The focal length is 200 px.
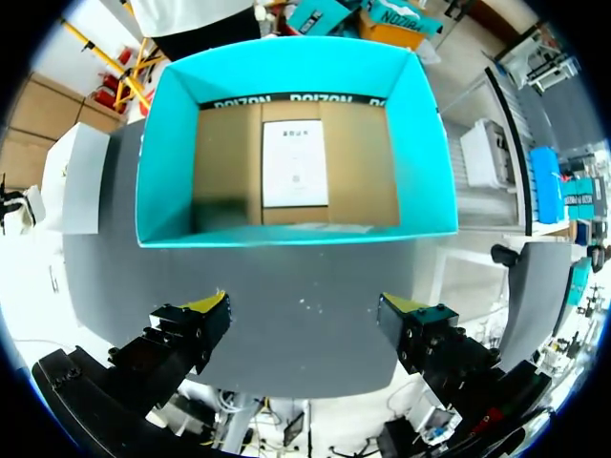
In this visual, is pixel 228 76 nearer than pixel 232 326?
Yes

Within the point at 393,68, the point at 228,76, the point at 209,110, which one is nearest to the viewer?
the point at 393,68

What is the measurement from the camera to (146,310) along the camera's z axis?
0.35 m

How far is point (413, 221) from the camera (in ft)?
0.96

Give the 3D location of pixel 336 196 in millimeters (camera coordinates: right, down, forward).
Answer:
(55, -51, 343)

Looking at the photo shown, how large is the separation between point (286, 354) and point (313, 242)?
0.30 metres

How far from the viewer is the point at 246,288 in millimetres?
348

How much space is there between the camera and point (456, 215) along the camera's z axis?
192 millimetres

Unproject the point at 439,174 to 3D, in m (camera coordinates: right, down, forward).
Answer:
(0.176, -0.067, 0.214)

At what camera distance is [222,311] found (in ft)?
0.34

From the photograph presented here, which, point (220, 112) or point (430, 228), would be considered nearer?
point (430, 228)

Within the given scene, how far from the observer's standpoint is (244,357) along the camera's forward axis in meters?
0.35

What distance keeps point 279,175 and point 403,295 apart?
0.33 m

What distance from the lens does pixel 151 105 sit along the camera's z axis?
18.6 cm

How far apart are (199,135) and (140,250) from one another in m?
0.29

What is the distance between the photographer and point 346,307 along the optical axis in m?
0.35

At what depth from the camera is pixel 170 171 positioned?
0.26m

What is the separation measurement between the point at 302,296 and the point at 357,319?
0.389 ft

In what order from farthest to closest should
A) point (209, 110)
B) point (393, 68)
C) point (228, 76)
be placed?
point (209, 110)
point (228, 76)
point (393, 68)

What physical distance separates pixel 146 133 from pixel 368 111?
0.38 m

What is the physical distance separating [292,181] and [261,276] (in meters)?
0.18

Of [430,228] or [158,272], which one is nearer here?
[430,228]

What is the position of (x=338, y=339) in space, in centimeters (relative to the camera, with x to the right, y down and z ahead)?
(6.7, 22.4, 35.0)
